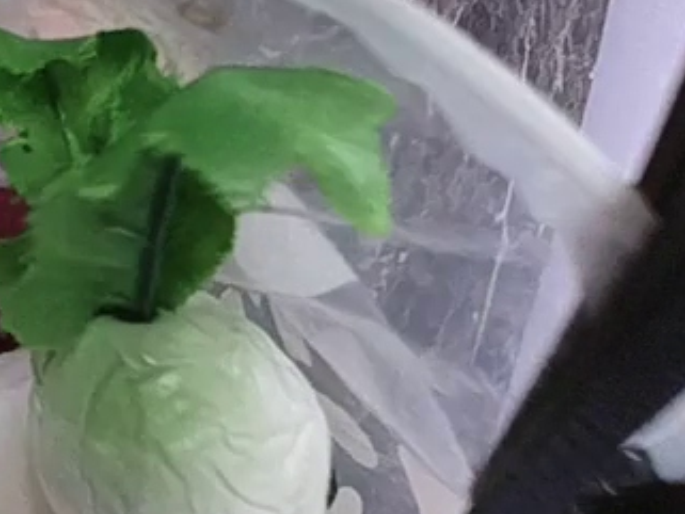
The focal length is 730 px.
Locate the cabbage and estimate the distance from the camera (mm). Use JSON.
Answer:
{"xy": [193, 489], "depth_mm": 110}

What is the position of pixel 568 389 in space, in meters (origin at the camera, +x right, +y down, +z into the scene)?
(0.025, 0.015, 0.078)

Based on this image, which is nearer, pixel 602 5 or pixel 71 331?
pixel 71 331

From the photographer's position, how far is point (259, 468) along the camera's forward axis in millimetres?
113

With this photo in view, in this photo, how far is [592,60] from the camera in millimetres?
637

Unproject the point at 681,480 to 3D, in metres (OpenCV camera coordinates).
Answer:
(0.045, 0.029, 0.087)

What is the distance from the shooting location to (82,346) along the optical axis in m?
0.109

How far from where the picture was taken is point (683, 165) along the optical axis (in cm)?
7.2

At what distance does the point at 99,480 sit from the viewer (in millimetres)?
114

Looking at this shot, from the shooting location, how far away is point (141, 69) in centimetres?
8.9

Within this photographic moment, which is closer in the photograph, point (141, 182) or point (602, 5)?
point (141, 182)

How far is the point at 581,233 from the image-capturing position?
0.073m

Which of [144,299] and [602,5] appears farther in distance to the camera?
[602,5]

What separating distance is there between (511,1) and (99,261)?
1.574 feet

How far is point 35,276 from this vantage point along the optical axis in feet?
0.317

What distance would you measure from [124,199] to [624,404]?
0.065 meters

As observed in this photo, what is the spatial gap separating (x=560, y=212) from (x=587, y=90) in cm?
61.9
